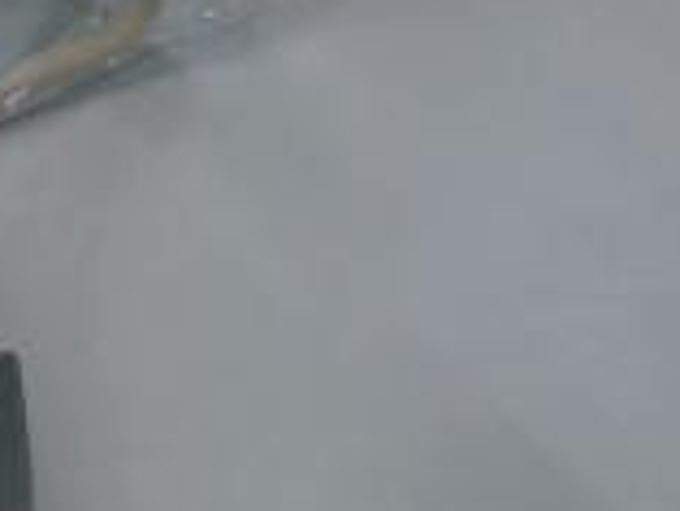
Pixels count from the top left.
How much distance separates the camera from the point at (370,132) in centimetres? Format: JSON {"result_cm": 26.0}
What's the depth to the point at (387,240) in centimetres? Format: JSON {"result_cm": 23.5}
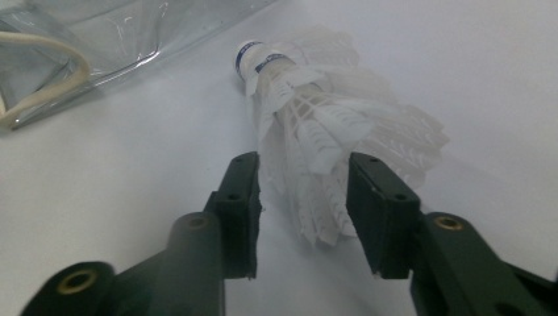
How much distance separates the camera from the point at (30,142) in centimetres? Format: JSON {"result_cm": 17.8}
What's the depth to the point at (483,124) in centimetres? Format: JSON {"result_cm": 15.1}
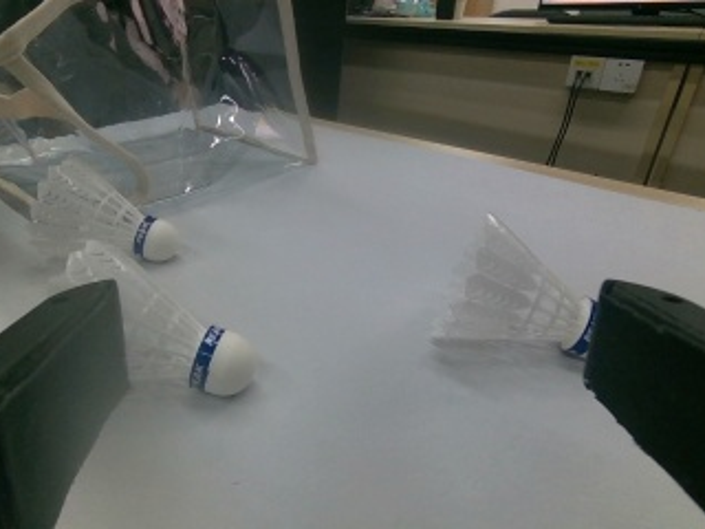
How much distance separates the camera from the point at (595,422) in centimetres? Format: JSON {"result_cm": 19.3}
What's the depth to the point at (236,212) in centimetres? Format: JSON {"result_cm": 35.7}
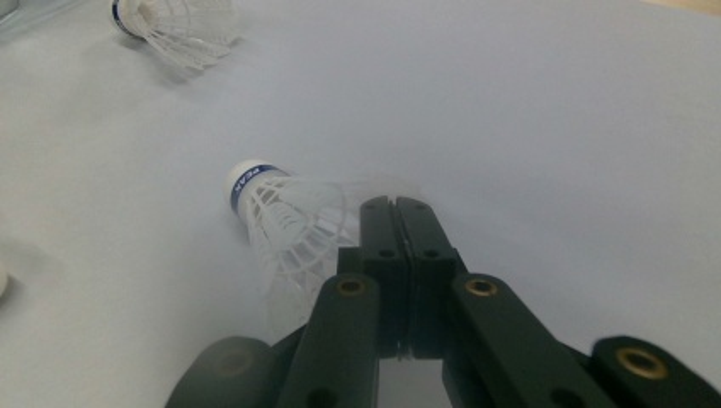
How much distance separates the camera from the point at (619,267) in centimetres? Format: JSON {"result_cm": 14.5}
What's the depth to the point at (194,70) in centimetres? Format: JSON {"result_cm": 22.5}
